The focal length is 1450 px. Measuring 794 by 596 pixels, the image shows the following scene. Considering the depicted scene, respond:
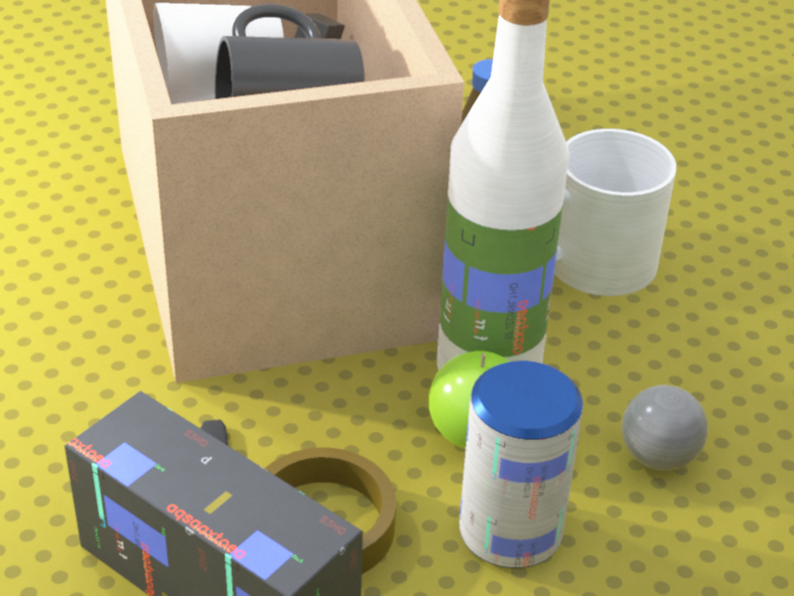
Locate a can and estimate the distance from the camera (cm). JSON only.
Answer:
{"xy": [519, 463], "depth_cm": 84.0}

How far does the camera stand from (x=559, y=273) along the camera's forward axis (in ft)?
3.694

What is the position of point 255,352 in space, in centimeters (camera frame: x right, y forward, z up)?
(-10.0, 102.7, -3.8)

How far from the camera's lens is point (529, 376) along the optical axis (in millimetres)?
861

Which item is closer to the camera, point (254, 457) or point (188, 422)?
point (188, 422)

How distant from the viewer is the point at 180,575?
2.749ft

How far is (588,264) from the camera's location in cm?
110.0

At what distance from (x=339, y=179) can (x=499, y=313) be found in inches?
5.49

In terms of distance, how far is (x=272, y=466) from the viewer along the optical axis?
93.3 centimetres

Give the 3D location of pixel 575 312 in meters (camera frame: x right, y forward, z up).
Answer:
(0.135, 1.098, -0.011)

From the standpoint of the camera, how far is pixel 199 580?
32.47 inches

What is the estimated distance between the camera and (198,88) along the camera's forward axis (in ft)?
3.490

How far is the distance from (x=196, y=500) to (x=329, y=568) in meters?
0.088

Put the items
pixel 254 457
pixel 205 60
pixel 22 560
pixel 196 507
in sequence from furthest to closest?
pixel 205 60 → pixel 254 457 → pixel 22 560 → pixel 196 507

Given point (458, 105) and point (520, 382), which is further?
point (458, 105)

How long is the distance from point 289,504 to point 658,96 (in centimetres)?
67.4

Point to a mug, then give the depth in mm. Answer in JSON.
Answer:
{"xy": [613, 223], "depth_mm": 1070}

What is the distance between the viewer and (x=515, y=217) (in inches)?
36.19

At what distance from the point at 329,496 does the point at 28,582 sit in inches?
7.73
